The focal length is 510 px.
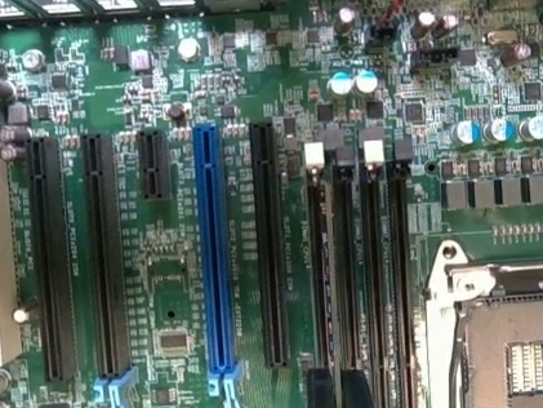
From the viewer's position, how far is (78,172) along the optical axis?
195mm

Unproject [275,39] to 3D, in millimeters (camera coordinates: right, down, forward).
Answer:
(2, -62, 190)

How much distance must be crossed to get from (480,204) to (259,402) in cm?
11.2

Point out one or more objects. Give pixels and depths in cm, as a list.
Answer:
- empty square silver processor socket (525, 366): 19.1 cm

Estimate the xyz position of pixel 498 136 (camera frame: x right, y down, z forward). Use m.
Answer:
(0.083, -0.025, 0.182)

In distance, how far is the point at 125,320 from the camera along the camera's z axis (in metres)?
0.196

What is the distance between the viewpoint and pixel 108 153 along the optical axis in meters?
0.191

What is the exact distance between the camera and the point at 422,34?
0.602ft

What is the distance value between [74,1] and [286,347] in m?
0.144

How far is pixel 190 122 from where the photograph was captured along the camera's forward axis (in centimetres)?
19.3

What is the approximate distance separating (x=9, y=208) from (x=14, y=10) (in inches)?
2.82

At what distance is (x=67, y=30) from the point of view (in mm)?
193

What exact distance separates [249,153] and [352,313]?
0.072 meters

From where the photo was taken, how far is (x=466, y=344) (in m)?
0.191

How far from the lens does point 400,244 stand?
7.46 inches
